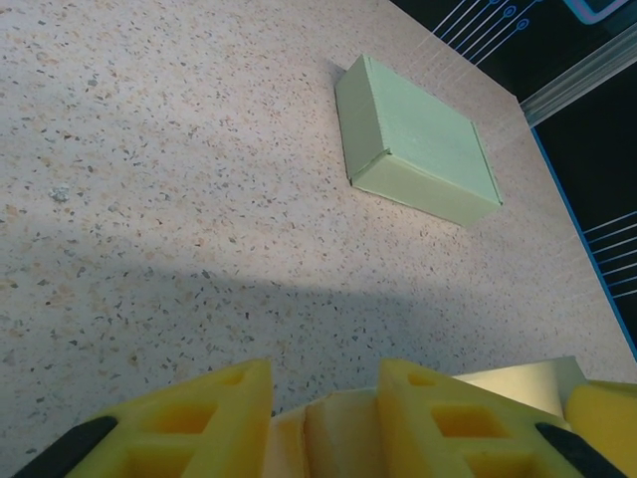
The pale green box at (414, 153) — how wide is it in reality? 16.8 cm
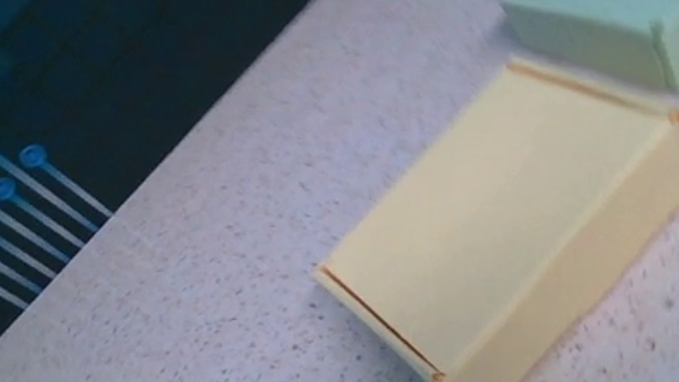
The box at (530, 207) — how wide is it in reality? 14.9 cm
